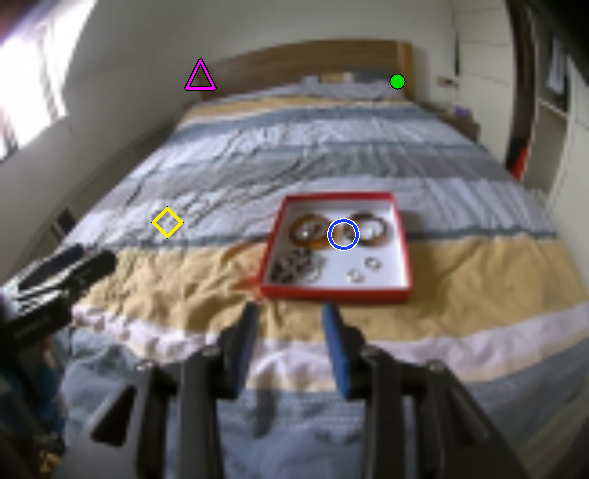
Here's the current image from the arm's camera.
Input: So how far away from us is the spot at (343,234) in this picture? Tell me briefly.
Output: Looks like 38.2 centimeters.
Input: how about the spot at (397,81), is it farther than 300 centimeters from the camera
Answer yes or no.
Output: no
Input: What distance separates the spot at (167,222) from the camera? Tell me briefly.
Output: 50.4 centimeters.
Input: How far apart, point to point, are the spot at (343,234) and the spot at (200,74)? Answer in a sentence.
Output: It's about 207.4 centimeters.
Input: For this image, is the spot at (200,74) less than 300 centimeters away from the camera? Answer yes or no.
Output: yes
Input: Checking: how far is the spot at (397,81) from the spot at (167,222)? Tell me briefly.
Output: Looks like 189.7 centimeters.
